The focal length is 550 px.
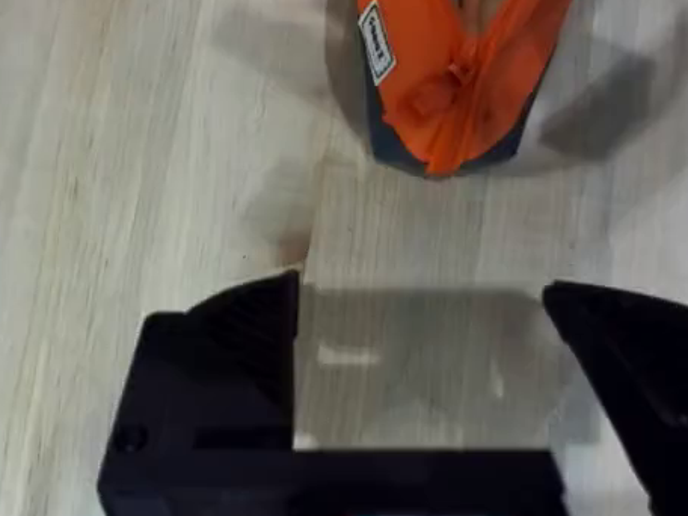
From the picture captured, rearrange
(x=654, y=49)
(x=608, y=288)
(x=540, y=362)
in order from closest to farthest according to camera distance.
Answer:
(x=608, y=288) < (x=540, y=362) < (x=654, y=49)

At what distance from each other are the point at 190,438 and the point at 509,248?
0.735ft

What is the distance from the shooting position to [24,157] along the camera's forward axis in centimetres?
32.3

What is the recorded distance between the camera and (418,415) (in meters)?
0.292

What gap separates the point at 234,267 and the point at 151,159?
0.275ft

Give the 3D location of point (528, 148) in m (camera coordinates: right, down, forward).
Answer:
(0.100, -0.060, 0.311)

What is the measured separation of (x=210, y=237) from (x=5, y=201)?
132mm

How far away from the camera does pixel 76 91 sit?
0.328 m

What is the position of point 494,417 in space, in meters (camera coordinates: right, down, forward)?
(0.077, 0.082, 0.290)

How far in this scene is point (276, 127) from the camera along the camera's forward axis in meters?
0.319

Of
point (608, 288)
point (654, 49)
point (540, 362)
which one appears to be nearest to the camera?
point (608, 288)

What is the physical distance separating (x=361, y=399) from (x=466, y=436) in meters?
0.057

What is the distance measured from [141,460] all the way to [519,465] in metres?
0.078

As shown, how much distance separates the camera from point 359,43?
32.4cm

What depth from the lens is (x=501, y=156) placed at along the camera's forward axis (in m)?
0.302

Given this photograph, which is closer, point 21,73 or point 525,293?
point 525,293

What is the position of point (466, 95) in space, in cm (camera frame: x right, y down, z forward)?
(5.2, -6.9, 24.1)

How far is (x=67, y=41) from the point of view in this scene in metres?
0.333

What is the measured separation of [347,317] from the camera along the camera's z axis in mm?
301

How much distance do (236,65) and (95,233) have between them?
13.0 centimetres

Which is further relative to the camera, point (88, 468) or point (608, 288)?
point (88, 468)

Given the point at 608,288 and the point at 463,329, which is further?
the point at 463,329

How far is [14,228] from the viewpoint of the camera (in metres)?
0.317
